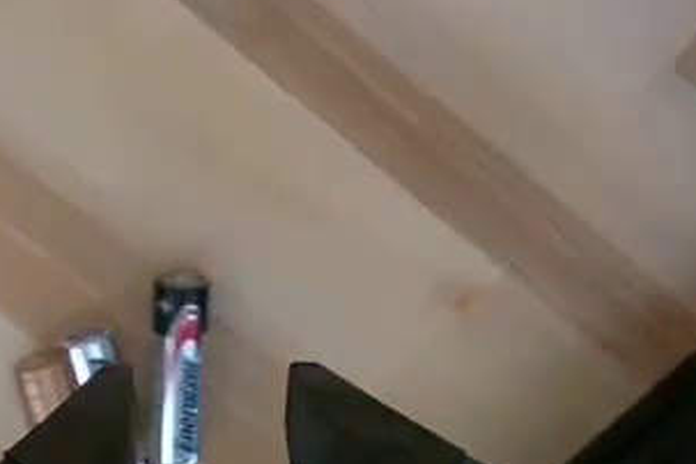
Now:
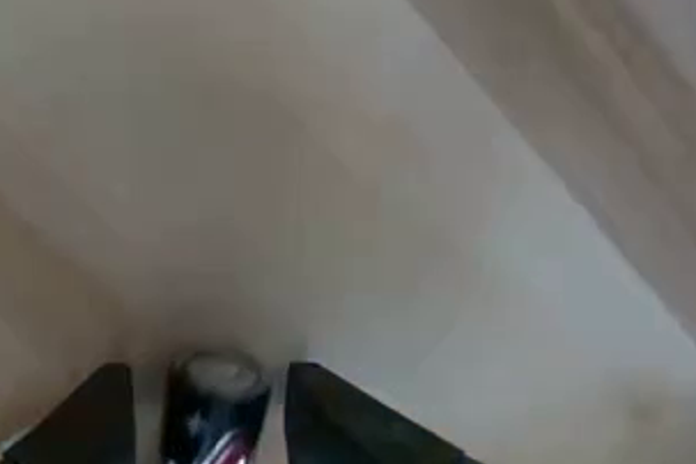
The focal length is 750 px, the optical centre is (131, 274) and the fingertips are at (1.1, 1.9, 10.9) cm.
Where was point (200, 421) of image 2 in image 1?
[168, 304]
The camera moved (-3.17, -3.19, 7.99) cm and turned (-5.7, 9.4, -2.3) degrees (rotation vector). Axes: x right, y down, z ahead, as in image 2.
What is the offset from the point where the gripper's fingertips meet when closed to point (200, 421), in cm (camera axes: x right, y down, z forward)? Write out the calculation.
Same point in image 1: (168, 304)
Lens distortion: small
Without the rotation = (168, 304) rotated by (5.7, -9.4, 2.3) degrees = (45, 228)
Shift in y = 228 − 421 = -193 px
Pixels from centre = 228 − 274 = -46 px
Depth = (focal length × move down − pixels from centre × move ahead) ÷ shift = (750 × (-3.19) − (-46) × 7.99) ÷ (-193) = (-2392.5 − (-367.54)) ÷ (-193) = -2024.96 ÷ (-193) = 10.5 cm
Right of the camera = (x − centre x) × depth ÷ focal length = (200 − 131) × 10.5 ÷ 750 = 1.0 cm
Down from the camera = (y − centre y) × depth ÷ focal length = (421 − 274) × 10.5 ÷ 750 = 2.1 cm
Offset = (right, down, depth) − fingertips = (1.0, 2.1, 10.5) − (1.1, 1.9, 10.9) = (-0.1, 0.2, -0.4) cm
Between the fingers? yes
